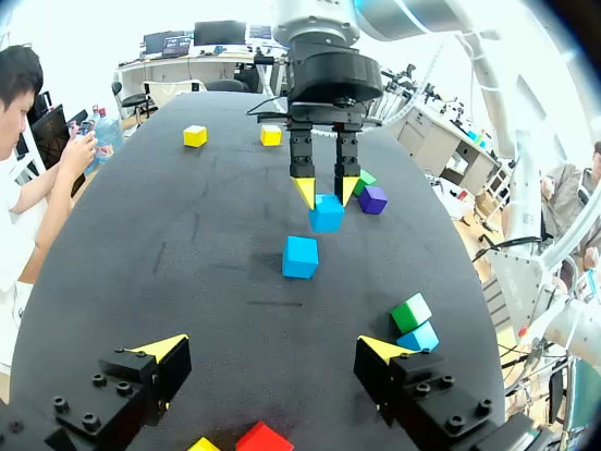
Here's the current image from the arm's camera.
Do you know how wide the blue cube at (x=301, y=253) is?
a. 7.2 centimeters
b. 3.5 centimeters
b. 3.5 centimeters
